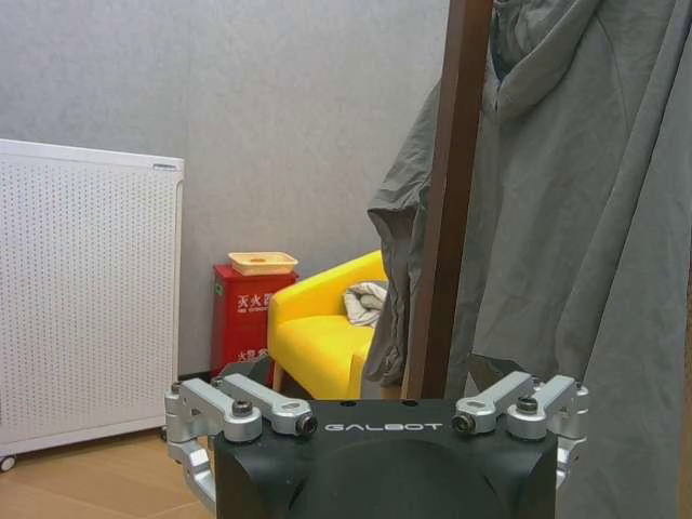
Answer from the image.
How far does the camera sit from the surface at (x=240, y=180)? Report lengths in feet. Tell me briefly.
Depth: 6 ft.

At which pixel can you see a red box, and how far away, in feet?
(x=243, y=314), 6 ft

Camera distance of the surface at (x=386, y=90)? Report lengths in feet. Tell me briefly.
Roughly 7 ft.

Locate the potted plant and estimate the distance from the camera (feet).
I can't tell, because I don't see any potted plant.

